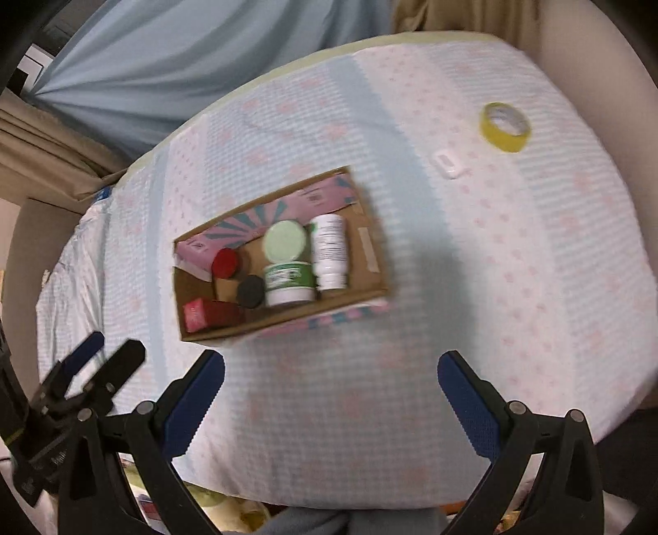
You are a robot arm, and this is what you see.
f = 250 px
<question>If the black-capped jar at pixel x=250, y=291 and the yellow tape roll at pixel x=505, y=126 swapped places, would the black-capped jar at pixel x=250, y=291 end up farther right in the picture?</question>
<answer>yes</answer>
<question>If y grows downward from the top of the photo, does the black-capped jar at pixel x=250, y=291 have a bigger y than the yellow tape roll at pixel x=505, y=126?</question>
<answer>yes</answer>
<question>If someone viewed this photo upside down, would the yellow tape roll at pixel x=505, y=126 look higher than the black-capped jar at pixel x=250, y=291 to them?</question>
<answer>no</answer>
<question>If a robot asked for the item further right, in the camera's view, chose wrongly, which did it take, the yellow tape roll at pixel x=505, y=126 or the red-capped jar at pixel x=225, y=262?</question>
<answer>the red-capped jar</answer>
